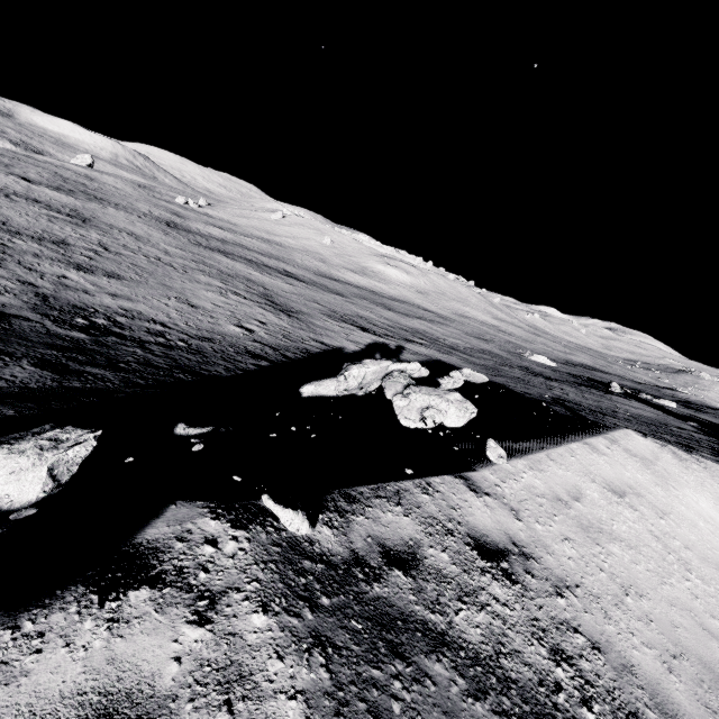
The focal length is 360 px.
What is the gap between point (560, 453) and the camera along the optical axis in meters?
6.78

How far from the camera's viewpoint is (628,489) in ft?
22.5

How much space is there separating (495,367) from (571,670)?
133 ft

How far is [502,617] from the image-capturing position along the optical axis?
135 inches

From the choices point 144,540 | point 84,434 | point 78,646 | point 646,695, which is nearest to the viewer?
point 78,646

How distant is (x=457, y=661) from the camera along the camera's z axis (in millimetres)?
2832

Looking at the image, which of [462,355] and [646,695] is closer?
[646,695]

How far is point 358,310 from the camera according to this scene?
161 feet

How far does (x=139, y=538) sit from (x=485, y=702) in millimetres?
2831

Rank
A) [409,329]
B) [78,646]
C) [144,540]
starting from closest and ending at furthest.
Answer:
[78,646] → [144,540] → [409,329]

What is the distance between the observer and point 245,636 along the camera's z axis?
222 centimetres

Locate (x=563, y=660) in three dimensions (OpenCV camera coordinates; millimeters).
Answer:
(1902, 2803, 3354)

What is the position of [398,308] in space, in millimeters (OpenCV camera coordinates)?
(7102, -9367, 65875)

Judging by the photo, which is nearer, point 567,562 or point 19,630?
point 19,630

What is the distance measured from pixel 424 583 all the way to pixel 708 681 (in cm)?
367

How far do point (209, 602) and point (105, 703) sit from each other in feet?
2.06

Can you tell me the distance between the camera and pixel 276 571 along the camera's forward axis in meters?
2.68

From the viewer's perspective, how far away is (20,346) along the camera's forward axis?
42.1ft

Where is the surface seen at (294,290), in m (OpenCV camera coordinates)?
(-8.33, -8.91, 46.38)

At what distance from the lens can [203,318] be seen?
2427cm

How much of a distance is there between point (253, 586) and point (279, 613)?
0.25 m

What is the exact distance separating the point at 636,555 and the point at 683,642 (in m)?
1.18

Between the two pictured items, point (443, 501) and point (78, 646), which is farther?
point (443, 501)
